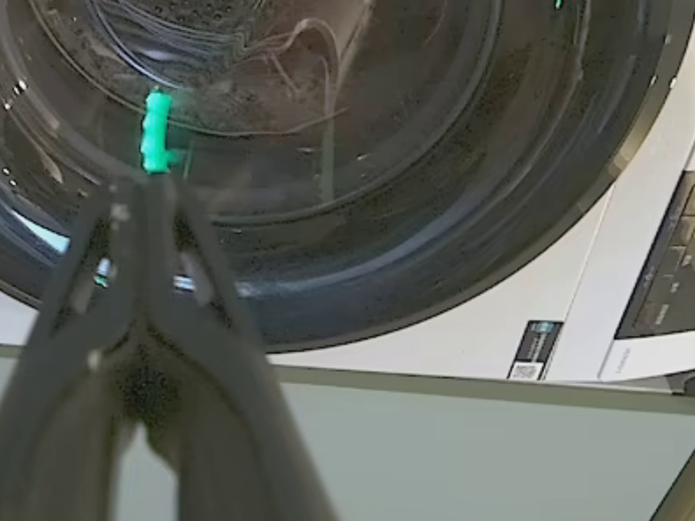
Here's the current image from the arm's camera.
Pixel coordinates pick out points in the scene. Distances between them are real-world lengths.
As the crow flies, pixel (447, 11) to pixel (595, 294) is 238 mm.
Pixel (395, 386) lies at roughly 728 mm from the camera.
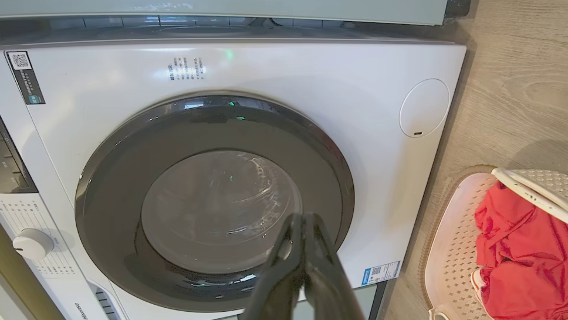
As the crow flies, pixel (4, 297) to the washer at (330, 191) is 608 mm.
Pixel (114, 266) lies at roughly 521 mm from the camera.
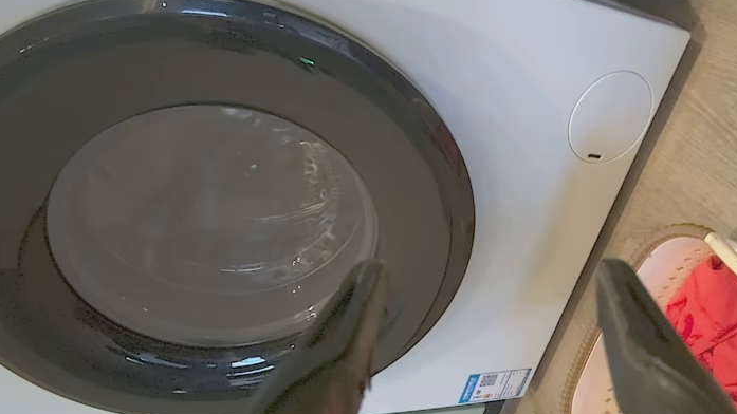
As the crow flies, pixel (92, 49) to pixel (602, 45) is 453 mm.
Pixel (602, 45) lies at roughly 508 mm from the camera.
